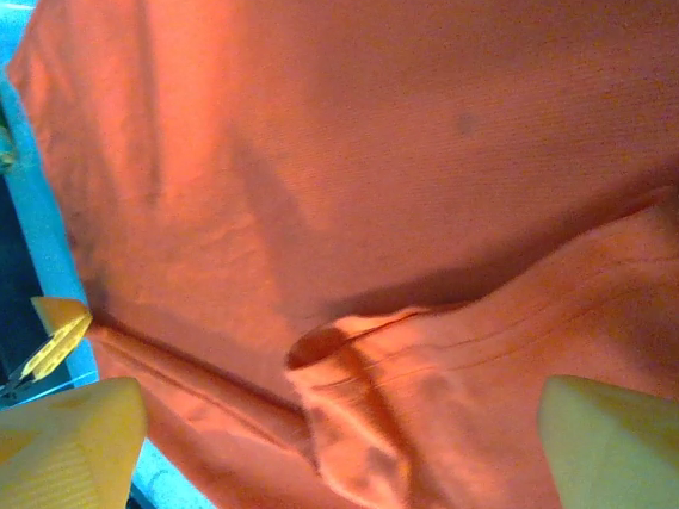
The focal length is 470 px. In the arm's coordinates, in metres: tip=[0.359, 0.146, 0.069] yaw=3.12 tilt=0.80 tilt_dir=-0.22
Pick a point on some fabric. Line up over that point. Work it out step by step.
Fabric: pixel (301, 134)
Going straight down, the gripper lands at: (480, 308)
Gap right in the image ≈ -0.074 m
Gap up in the image ≈ 0.042 m
Image right, in the arm's axes = (cos(yaw), sin(yaw)) = (cos(3.12), sin(3.12)) = (-1.000, 0.022)
Image up, in the arm's axes = (-sin(yaw), cos(yaw)) = (-0.022, -1.000)
Move = gap right × image right + gap up × image up = -0.074 × (-1.000, 0.022) + 0.042 × (-0.022, -1.000) = (0.073, -0.044) m
Goal = tip + move = (0.359, 0.146) + (0.073, -0.044) = (0.432, 0.102) m
Distance to move = √(0.073² + (-0.044)²) = 0.085 m
Lined up before the move (within 0.02 m)? 0.085 ≥ 0.02, so no
